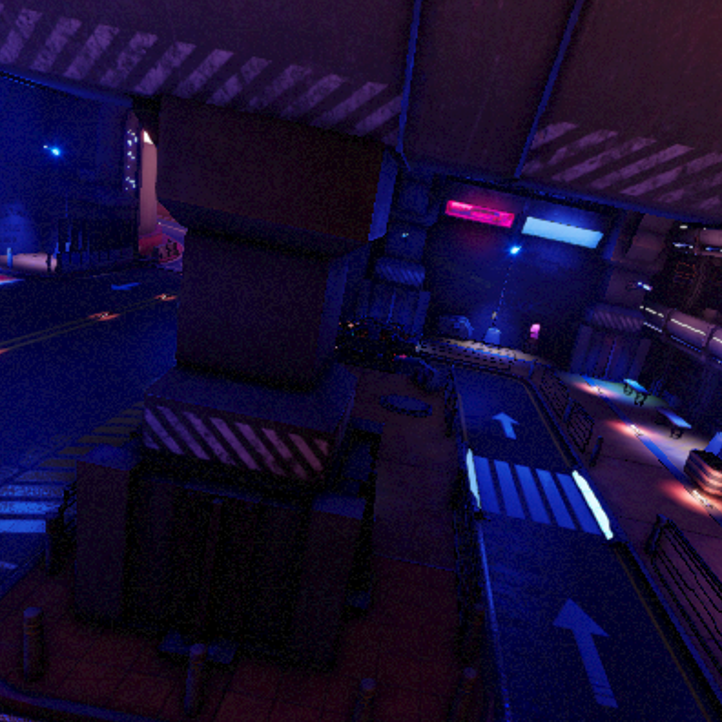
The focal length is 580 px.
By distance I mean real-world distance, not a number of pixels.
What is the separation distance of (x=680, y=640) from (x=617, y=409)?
17758 mm

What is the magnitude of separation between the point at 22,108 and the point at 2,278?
411 inches

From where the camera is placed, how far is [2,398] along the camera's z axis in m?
16.7

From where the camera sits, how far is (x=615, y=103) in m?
6.21

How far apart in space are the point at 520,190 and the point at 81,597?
32.2m

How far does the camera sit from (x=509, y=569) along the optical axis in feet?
40.9

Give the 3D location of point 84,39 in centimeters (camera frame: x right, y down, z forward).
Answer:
(-302, -350, 712)

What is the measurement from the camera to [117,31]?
6945mm

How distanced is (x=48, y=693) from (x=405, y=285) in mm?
28734

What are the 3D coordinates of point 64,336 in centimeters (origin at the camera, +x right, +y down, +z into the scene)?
(-1114, -78, 2309)

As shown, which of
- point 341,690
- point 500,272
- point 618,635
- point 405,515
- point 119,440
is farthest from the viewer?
point 500,272

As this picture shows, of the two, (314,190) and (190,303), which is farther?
(190,303)

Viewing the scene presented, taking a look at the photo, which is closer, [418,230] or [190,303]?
[190,303]

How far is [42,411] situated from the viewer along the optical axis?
16.3 meters

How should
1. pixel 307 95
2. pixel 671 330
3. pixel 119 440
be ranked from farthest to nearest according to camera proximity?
1. pixel 671 330
2. pixel 119 440
3. pixel 307 95

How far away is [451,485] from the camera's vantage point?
1573cm

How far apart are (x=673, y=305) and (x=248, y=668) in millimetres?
32280

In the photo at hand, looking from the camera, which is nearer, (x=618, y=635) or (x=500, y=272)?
(x=618, y=635)

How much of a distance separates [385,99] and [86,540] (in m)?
7.13

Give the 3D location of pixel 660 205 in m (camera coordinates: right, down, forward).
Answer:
(3.64, -1.85, 7.09)

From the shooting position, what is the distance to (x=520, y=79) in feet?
20.5

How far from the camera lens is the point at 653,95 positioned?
6.05 meters

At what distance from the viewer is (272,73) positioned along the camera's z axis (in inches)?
272
